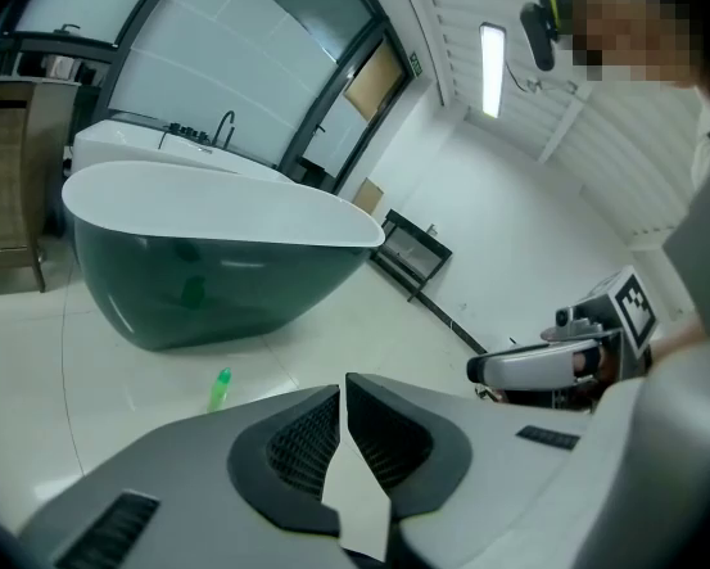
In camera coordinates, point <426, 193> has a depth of 2.570m.
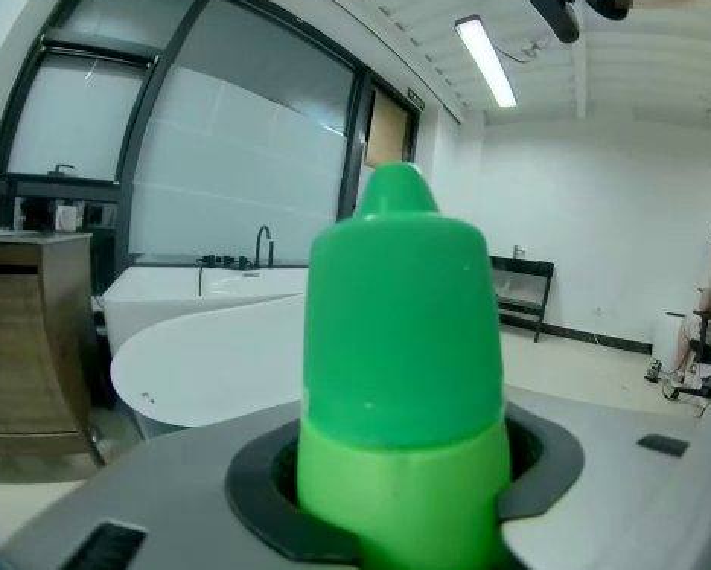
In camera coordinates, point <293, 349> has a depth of 0.910m.
